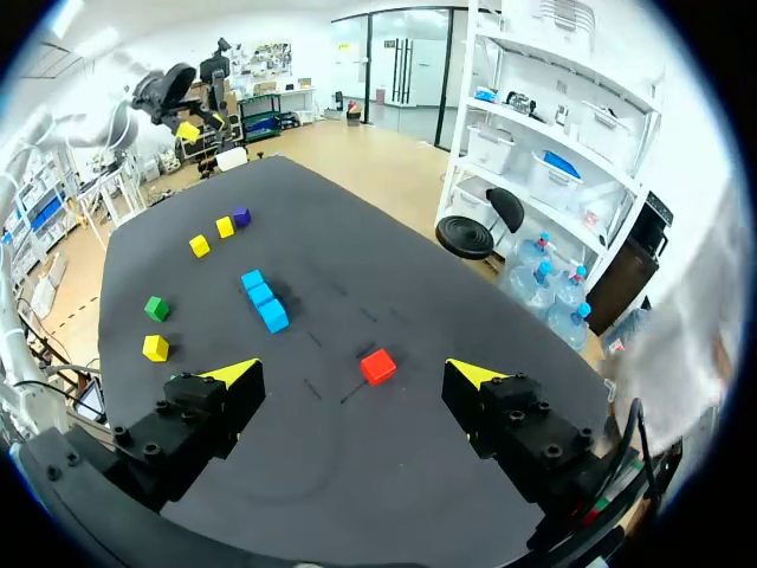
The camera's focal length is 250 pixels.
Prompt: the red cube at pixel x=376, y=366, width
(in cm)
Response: 3.6 centimetres, roughly.

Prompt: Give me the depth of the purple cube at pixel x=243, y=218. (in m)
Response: Close to 0.491 metres.

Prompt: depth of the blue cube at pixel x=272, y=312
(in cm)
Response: 32.3 centimetres, roughly.

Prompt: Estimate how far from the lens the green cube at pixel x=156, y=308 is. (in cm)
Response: Maybe 30.9 centimetres.

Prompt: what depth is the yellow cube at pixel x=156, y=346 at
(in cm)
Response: It's roughly 26.0 centimetres from the lens.

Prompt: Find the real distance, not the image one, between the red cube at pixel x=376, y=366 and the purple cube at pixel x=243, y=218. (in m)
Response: My estimate is 0.418 metres.

